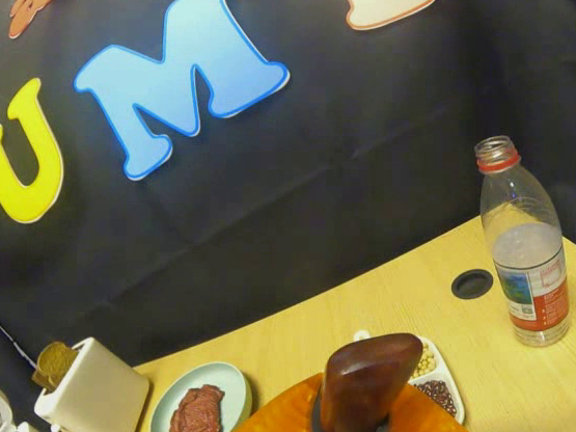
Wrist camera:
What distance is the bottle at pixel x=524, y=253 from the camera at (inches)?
7.5 in
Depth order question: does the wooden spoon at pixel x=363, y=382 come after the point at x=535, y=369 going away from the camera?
no
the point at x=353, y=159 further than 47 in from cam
no
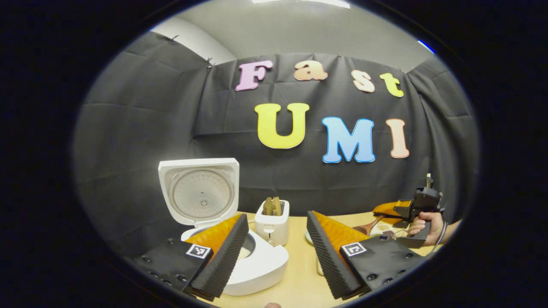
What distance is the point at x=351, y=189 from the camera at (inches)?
31.3 in
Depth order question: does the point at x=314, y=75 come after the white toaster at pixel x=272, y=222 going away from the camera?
yes
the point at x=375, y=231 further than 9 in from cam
yes
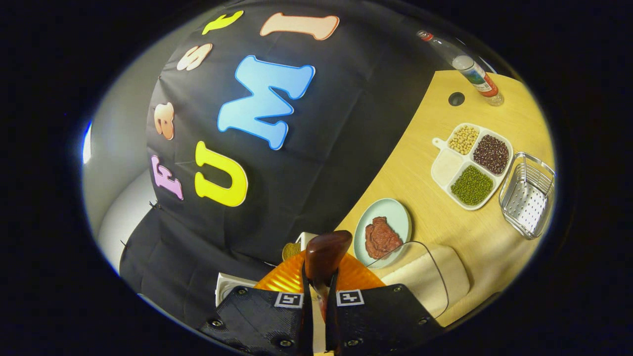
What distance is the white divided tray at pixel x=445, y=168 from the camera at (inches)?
9.7 in
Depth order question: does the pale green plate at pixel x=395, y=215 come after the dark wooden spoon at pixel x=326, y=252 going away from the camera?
yes
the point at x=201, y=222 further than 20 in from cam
yes
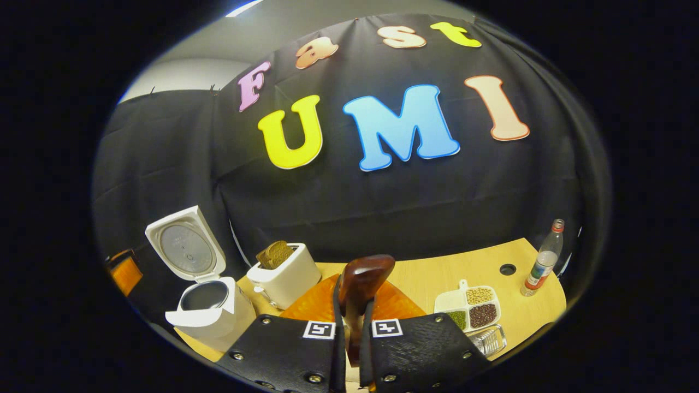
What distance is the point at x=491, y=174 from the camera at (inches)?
17.0 in
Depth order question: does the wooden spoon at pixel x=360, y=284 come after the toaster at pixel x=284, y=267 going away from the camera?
no
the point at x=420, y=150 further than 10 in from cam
yes
